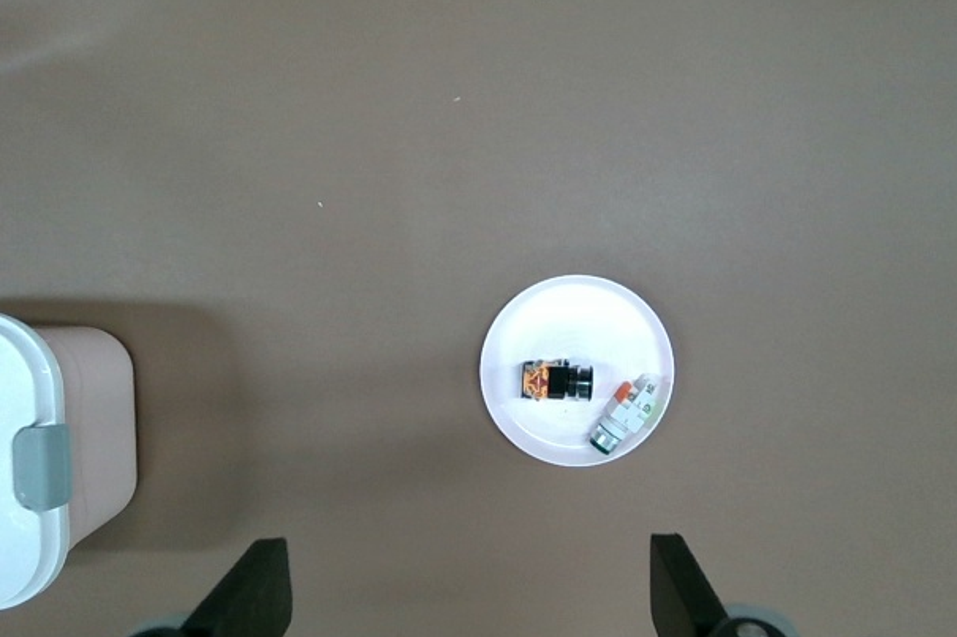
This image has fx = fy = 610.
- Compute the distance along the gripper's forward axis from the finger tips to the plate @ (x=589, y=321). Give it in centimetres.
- roughly 43.5 cm
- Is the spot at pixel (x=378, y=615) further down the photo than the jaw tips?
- yes
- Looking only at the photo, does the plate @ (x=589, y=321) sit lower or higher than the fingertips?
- higher
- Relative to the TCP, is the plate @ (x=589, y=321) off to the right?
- yes
